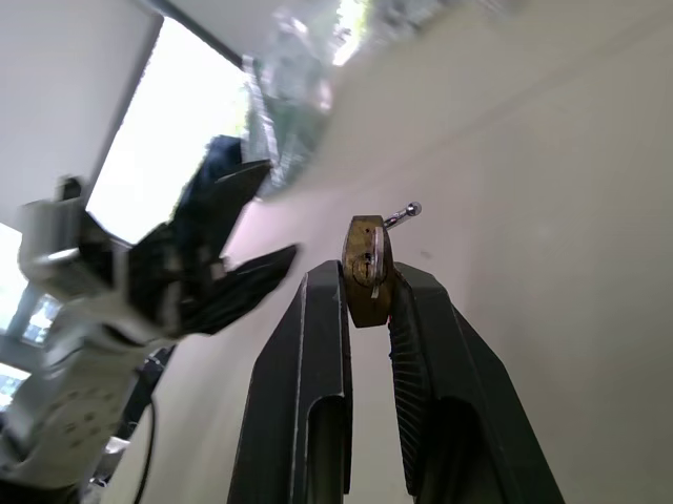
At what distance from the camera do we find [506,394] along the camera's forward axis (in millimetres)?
62

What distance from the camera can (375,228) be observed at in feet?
0.308

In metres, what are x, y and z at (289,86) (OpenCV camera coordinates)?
(-0.054, -0.217, 0.541)

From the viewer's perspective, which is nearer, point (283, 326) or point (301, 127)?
point (283, 326)

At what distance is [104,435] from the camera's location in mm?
249

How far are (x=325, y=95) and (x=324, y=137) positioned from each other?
0.069 meters

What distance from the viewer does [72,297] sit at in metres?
0.191

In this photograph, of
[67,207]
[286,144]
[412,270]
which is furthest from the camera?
[286,144]

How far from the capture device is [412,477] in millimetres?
67

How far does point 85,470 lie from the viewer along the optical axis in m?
0.248

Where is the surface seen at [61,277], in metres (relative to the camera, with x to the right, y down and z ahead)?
(-0.118, 0.011, 0.180)

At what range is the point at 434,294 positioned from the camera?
0.254 ft

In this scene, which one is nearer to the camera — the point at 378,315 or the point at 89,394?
the point at 378,315

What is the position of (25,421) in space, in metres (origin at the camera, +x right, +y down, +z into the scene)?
(-0.168, 0.094, 0.226)

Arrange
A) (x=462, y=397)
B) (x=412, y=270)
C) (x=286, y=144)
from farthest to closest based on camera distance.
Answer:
(x=286, y=144) > (x=412, y=270) > (x=462, y=397)

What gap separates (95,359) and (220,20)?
754 mm

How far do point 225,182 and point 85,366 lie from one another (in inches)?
5.23

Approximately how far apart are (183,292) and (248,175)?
76 millimetres

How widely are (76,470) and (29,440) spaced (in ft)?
0.116

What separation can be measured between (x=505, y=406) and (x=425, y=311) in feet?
0.065

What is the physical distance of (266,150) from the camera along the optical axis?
528 mm

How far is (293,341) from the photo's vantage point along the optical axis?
69 millimetres

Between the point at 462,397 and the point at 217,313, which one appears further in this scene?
the point at 217,313
